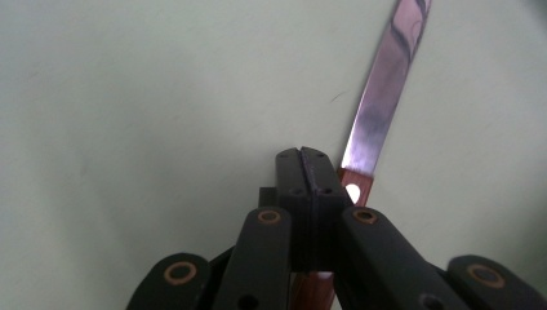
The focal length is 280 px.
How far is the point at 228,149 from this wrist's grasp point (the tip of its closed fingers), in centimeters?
2.9

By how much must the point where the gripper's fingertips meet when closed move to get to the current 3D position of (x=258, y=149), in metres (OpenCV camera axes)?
(-0.015, -0.009, 0.004)

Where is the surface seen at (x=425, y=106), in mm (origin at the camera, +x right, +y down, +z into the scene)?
(64, -20, 117)

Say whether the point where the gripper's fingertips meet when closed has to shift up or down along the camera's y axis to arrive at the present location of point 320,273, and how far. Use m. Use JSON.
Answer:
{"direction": "down", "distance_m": 0.029}

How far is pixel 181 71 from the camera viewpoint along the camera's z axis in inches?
4.74

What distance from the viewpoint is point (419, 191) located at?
11.3cm

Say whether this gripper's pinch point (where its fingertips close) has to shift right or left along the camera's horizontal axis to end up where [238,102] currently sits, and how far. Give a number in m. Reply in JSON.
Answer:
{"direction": "left", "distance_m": 0.024}

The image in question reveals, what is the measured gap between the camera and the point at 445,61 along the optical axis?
0.119 m

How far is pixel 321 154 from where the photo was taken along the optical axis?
4.40 inches

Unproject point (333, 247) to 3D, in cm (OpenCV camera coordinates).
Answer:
(1.6, 2.5, 7.6)

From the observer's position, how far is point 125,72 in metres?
0.121

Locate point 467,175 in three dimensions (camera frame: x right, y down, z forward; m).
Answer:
(0.080, 0.008, 0.114)

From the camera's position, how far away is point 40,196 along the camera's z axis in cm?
11.5

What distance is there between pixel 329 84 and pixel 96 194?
4.22 inches

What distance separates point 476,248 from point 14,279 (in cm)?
18.4

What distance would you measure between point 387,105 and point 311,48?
0.133 feet

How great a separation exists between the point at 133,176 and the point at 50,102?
0.162 ft

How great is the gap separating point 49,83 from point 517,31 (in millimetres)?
203

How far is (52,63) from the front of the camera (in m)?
0.122

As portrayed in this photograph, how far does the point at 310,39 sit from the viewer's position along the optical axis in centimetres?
12.1

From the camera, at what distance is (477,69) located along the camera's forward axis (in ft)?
0.389

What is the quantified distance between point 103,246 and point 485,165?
159 millimetres
